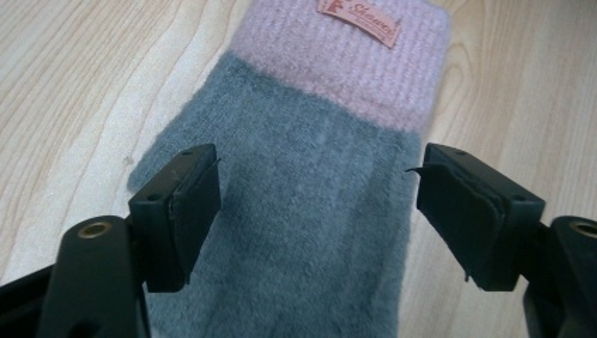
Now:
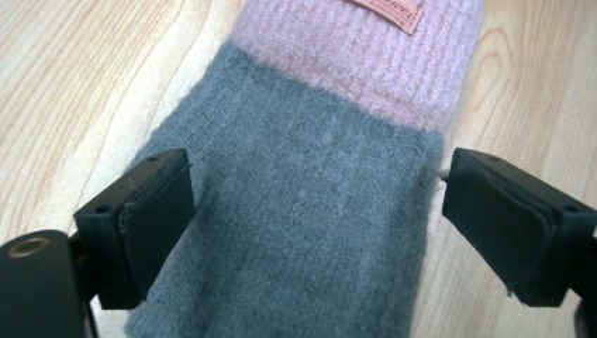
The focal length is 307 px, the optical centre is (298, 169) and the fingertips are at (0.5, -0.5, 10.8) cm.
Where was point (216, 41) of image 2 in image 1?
[207, 47]
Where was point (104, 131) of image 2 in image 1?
[100, 127]
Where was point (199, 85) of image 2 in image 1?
[201, 91]
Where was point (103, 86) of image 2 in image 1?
[99, 86]
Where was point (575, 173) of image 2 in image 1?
[525, 171]
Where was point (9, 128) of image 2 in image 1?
[5, 123]
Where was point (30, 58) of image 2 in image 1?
[27, 58]
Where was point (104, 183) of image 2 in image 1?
[99, 176]
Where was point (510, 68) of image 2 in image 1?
[470, 78]
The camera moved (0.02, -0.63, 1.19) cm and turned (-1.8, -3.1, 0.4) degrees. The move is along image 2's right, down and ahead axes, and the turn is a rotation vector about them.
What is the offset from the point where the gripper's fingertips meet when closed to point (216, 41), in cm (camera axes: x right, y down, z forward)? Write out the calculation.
Same point in image 1: (207, 47)
Lens distortion: small
Without the rotation = (207, 47) rotated by (1.8, 3.1, -0.4) degrees = (223, 38)
Shift in x = 223 − 216 = 7 px, too small to triangulate
Depth by eye ≈ 13.8 cm
Right of the camera = (x − centre x) × depth / focal length = (216 − 298) × 13.8 / 307 = -3.7 cm
Down from the camera = (y − centre y) × depth / focal length = (41 − 169) × 13.8 / 307 = -5.8 cm
Offset = (right, down, depth) − fingertips = (-3.7, -5.8, 13.8) − (0.5, -0.5, 10.8) = (-4.2, -5.3, 3.0) cm
Between the fingers? no
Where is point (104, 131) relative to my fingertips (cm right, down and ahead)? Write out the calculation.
Same point in image 1: (100, 127)
Lens distortion: small
Without the rotation = (100, 127) rotated by (1.8, 3.1, -0.4) degrees = (122, 120)
Shift in x = 122 − 104 = 18 px
Pixels from centre = 122 − 298 = -176 px
Depth = (focal length × move right − pixels from centre × move ahead) / shift = (307 × 0.02 − (-176) × 1.19) / 18 = (6.14 − (-209.44)) / 18 = 215.58 / 18 = 12.0 cm
Right of the camera = (x − centre x) × depth / focal length = (104 − 298) × 12.0 / 307 = -7.6 cm
Down from the camera = (y − centre y) × depth / focal length = (131 − 169) × 12.0 / 307 = -1.5 cm
Offset = (right, down, depth) − fingertips = (-7.6, -1.5, 12.0) − (0.5, -0.5, 10.8) = (-8.1, -1.0, 1.2) cm
Between the fingers? no
